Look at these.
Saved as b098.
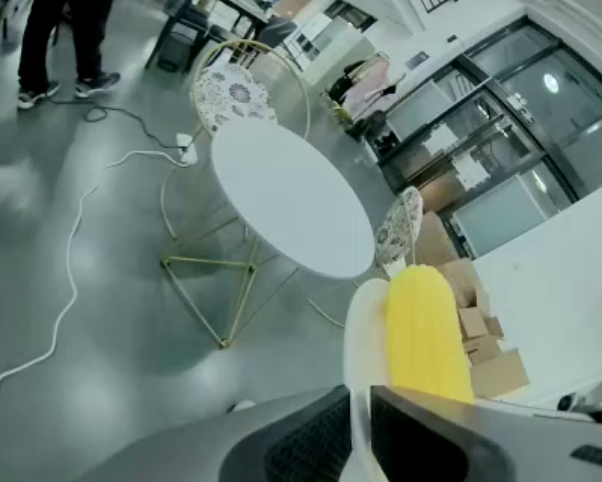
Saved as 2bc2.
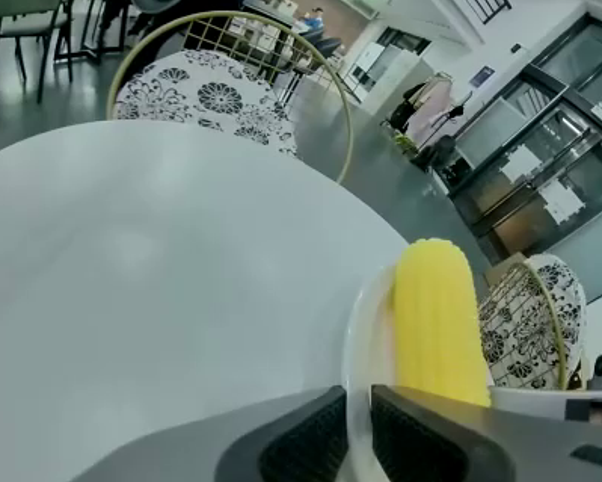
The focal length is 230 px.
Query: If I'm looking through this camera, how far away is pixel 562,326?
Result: 0.23 m
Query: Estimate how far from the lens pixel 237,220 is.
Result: 0.16 m
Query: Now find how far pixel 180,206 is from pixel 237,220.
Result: 0.04 m
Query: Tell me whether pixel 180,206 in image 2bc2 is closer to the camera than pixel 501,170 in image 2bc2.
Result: yes
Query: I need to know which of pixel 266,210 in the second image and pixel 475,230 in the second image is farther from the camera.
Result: pixel 475,230 in the second image
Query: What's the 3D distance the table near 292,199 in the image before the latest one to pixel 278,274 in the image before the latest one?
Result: 0.78 m
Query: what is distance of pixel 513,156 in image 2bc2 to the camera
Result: 2.40 m
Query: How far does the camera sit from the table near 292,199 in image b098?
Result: 0.50 m
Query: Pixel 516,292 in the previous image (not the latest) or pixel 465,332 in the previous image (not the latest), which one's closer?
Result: pixel 465,332 in the previous image (not the latest)
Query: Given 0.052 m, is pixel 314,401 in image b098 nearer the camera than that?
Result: no
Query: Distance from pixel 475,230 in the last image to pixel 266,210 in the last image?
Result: 3.64 m
